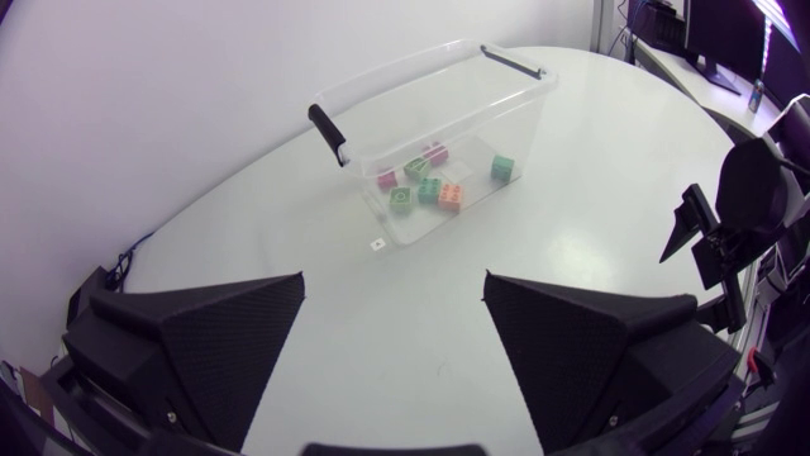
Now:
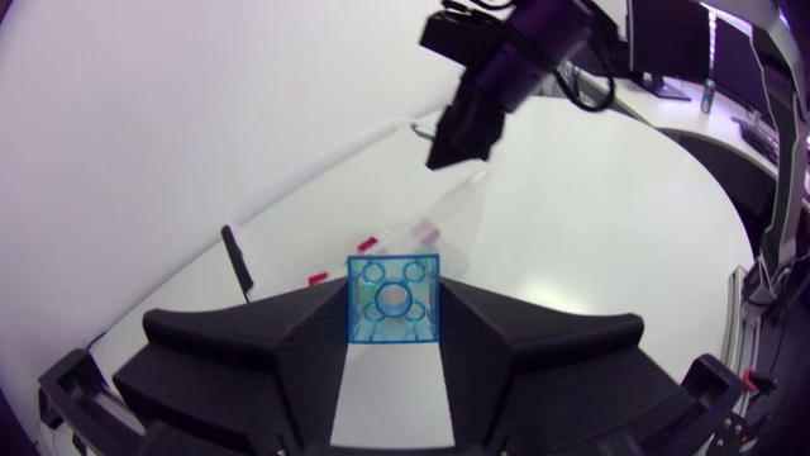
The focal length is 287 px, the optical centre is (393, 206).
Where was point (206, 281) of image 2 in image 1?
[270, 179]
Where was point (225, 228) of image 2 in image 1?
[314, 107]
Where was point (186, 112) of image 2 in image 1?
[266, 24]
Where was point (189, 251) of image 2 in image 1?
[253, 154]
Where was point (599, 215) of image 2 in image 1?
[639, 162]
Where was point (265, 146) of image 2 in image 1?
[338, 61]
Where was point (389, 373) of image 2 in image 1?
[441, 259]
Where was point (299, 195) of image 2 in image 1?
[378, 93]
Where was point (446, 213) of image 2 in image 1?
[511, 109]
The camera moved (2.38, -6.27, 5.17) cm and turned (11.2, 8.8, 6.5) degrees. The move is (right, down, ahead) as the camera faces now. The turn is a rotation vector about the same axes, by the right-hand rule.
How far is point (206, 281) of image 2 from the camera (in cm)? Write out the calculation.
Same point in image 1: (270, 179)
Lens distortion: too large to triangulate
Estimated depth ≈ 45.4 cm
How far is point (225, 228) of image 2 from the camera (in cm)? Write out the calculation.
Same point in image 1: (314, 107)
Lens distortion: too large to triangulate
Estimated depth ≈ 26.5 cm
